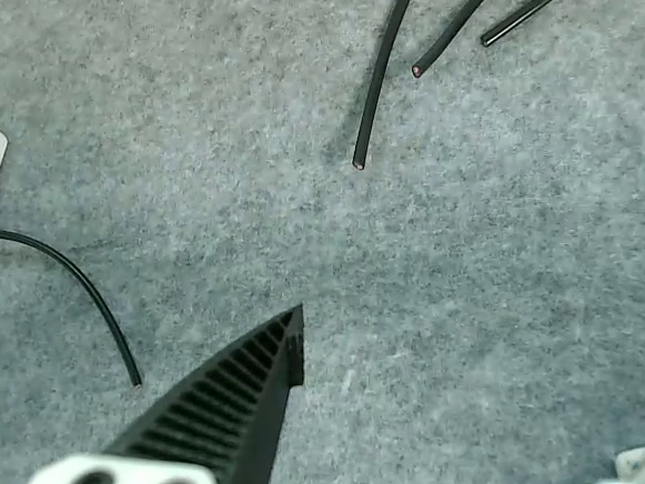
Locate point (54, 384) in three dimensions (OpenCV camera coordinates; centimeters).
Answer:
(-11.0, 5.9, 20.7)

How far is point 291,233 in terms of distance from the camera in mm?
206

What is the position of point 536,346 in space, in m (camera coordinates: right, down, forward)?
(0.078, 0.038, 0.183)

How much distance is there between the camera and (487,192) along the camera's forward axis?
197mm

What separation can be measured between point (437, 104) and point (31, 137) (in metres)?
0.185

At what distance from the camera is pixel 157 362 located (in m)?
0.203

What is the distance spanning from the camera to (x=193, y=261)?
0.688ft

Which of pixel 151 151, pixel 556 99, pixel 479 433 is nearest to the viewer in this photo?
pixel 479 433

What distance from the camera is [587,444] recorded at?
0.569ft

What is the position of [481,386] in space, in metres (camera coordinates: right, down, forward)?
(0.058, 0.053, 0.182)

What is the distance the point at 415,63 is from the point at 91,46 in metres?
0.155

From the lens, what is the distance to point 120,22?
24.2cm

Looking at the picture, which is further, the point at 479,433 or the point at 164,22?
the point at 164,22

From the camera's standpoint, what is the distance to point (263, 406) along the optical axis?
3.88 inches

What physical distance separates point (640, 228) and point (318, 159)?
0.126 metres

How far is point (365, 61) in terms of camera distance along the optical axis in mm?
218

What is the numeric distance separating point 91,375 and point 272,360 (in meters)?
0.130

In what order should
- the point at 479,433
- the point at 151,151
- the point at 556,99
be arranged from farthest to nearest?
1. the point at 151,151
2. the point at 556,99
3. the point at 479,433

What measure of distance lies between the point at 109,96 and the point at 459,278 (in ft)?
0.577

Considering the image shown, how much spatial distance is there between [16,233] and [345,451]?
0.164 metres

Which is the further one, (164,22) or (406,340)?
(164,22)

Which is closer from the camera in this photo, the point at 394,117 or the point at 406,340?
the point at 406,340

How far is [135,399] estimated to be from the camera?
7.91 inches
